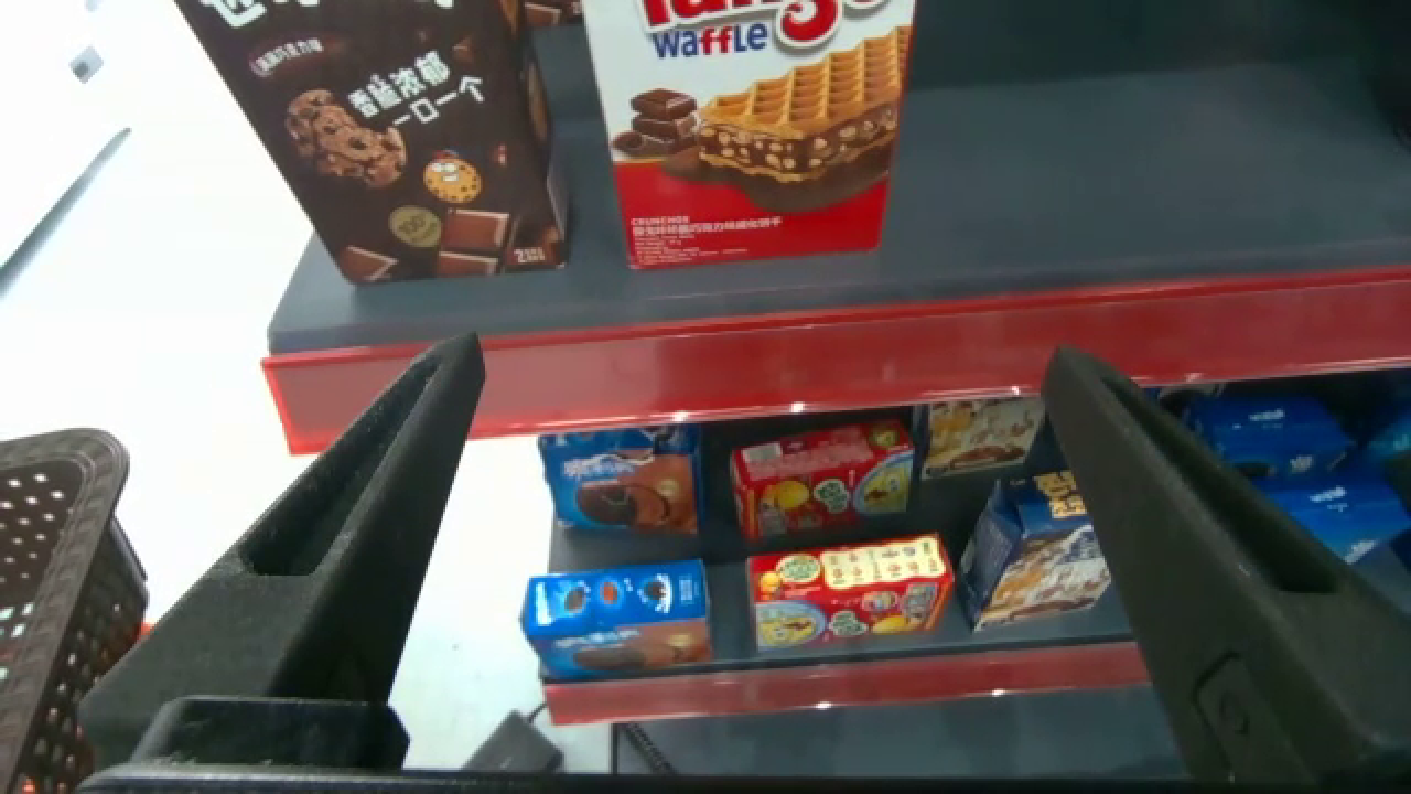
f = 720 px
Suppose the left side of the image were blacked out. Would the dark basket at column 71, row 572 be hidden?
yes
If an object at the centre and the dark basket at column 71, row 572 were listed from left to right, would the dark basket at column 71, row 572 be listed after or before the centre object?
before
